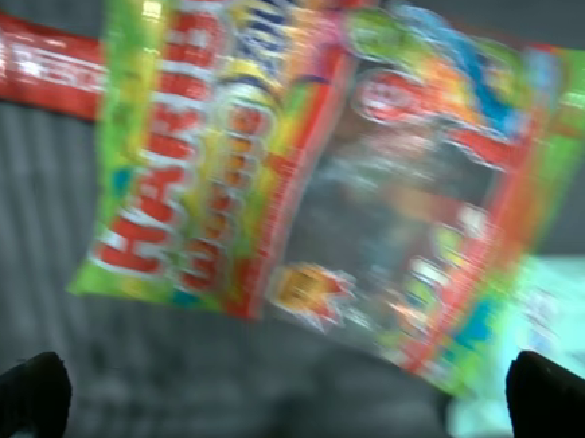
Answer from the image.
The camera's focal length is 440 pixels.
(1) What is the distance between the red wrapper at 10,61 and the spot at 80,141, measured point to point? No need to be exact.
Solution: About 0.04 metres, straight-line.
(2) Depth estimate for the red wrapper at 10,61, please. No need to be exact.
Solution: Estimated at 0.16 metres.
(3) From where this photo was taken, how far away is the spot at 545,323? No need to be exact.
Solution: It's roughly 0.17 metres from the lens.
